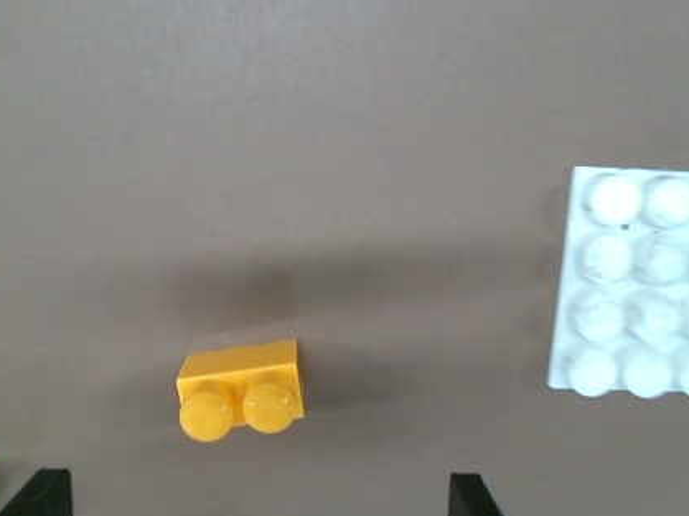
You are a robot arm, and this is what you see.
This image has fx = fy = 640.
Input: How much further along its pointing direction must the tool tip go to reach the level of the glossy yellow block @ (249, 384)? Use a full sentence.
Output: For the fingertips to be even with the glossy yellow block @ (249, 384), the arm must advance 6.3 inches.
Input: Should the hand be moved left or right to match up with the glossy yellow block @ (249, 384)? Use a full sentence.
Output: To center on the glossy yellow block @ (249, 384), the arm must translate left.
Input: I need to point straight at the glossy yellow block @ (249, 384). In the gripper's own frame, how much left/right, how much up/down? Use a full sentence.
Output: The sideways and vertical offset from the gripper's axis to the glossy yellow block @ (249, 384) is 0.7 inches to the left and 0.9 inches down.
